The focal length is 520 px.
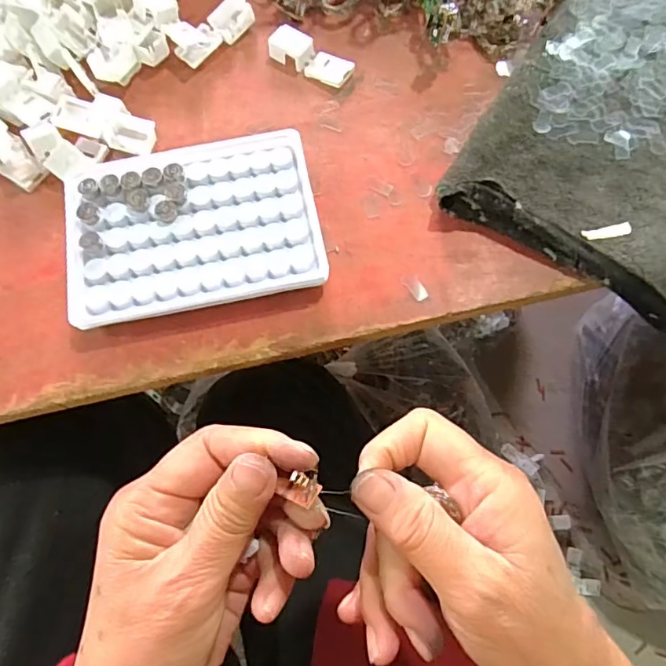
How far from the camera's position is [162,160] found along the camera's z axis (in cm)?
28.6

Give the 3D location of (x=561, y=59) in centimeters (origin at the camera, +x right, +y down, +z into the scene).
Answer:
(13.5, -16.2, 31.0)

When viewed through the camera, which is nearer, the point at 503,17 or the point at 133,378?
the point at 133,378

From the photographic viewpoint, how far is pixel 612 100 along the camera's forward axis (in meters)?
0.300

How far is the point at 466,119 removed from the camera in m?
0.311

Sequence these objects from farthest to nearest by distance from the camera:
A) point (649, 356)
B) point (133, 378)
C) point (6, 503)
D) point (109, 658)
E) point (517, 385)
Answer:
point (517, 385), point (649, 356), point (6, 503), point (133, 378), point (109, 658)

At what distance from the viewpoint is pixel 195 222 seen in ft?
0.908

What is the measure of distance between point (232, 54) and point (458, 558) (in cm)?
31.8

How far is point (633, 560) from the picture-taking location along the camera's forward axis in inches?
25.01

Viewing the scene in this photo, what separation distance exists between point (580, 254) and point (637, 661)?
68.8 cm

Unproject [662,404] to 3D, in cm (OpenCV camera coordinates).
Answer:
(38.7, 8.4, 61.6)

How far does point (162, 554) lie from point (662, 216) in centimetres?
28.8

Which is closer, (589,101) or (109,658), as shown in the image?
(109,658)

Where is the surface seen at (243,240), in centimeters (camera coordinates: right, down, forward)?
(-4.7, -4.8, 27.3)

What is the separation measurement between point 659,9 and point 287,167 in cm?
24.6

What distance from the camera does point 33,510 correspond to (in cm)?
29.9

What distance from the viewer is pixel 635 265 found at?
0.265m

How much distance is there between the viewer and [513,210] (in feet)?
0.884

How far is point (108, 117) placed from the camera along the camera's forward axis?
1.007ft

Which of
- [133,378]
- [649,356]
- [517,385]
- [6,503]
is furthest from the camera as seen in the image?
[517,385]

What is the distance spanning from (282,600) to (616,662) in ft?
0.412

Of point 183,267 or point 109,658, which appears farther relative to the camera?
point 183,267

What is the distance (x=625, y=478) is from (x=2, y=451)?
60.1cm
